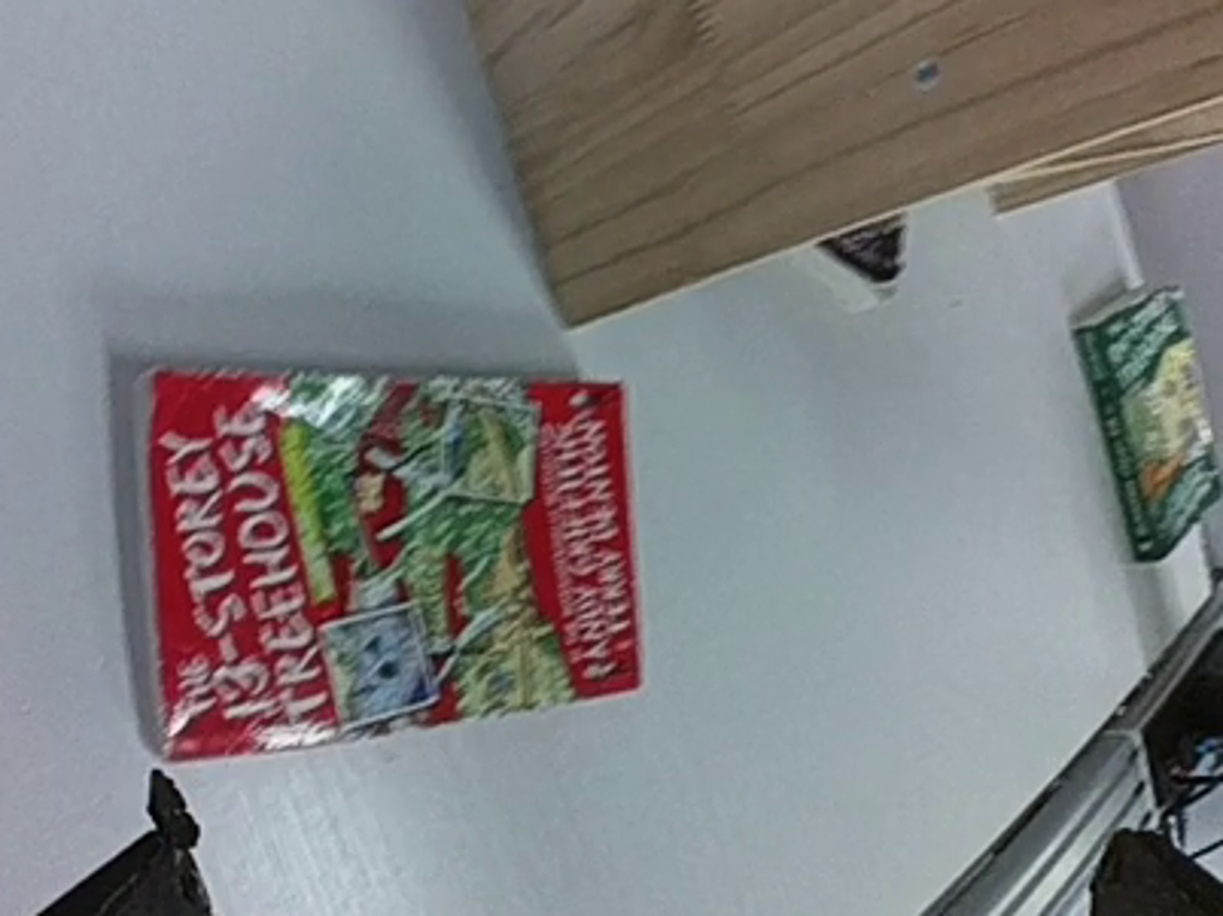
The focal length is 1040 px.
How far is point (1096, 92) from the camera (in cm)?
25.3
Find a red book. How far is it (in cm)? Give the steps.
Pixel: (378, 555)
Endpoints: (391, 379), (396, 729)
Apparent size = sqrt((396 - 391)^2 + (729 - 379)^2) = 350 px
Real size ≈ 12.7 cm
Distance from the camera = focal length * real size / apparent size = 1040 * 12.7 / 350 = 37.7 cm
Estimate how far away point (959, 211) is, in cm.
66.7
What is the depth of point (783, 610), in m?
0.498
